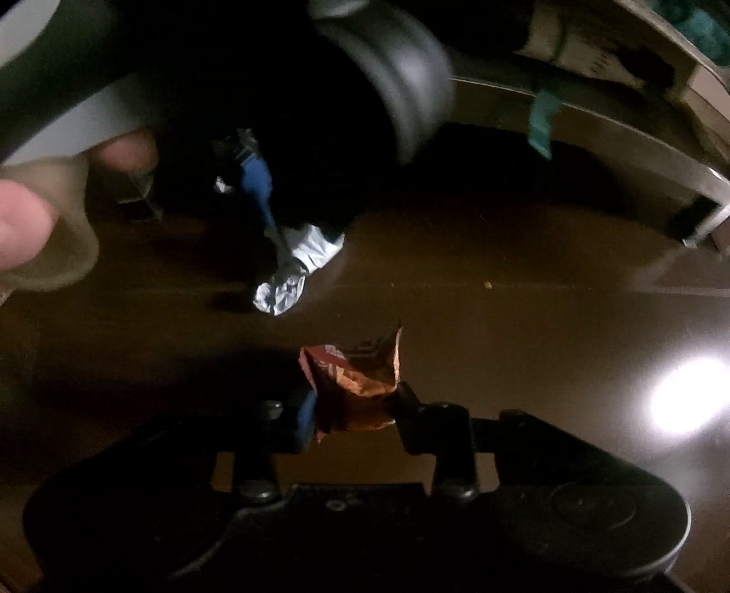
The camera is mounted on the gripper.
Question: For this image, determine the depth of the point at (185, 330). (Unit: inches)
Answer: About 9.0 inches from the camera.

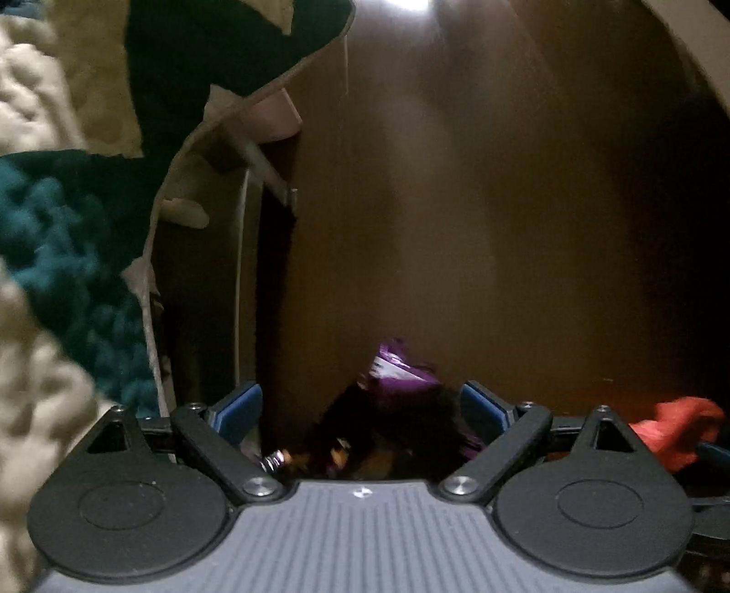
Question: For this image, determine the depth of the point at (288, 200). (Unit: inches)
Answer: About 13.6 inches from the camera.

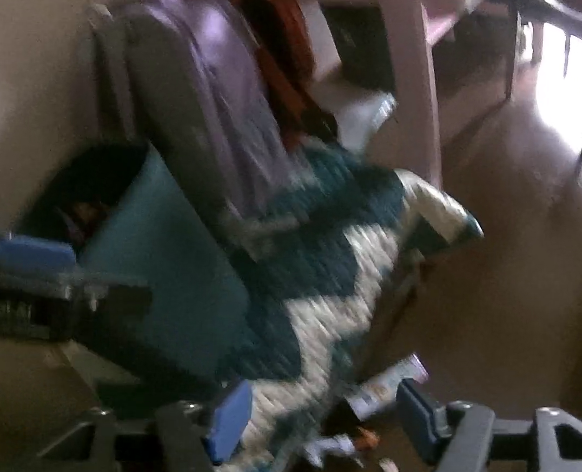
Question: For this image, determine the depth of the point at (524, 351). (Unit: inches)
Answer: About 30.5 inches from the camera.

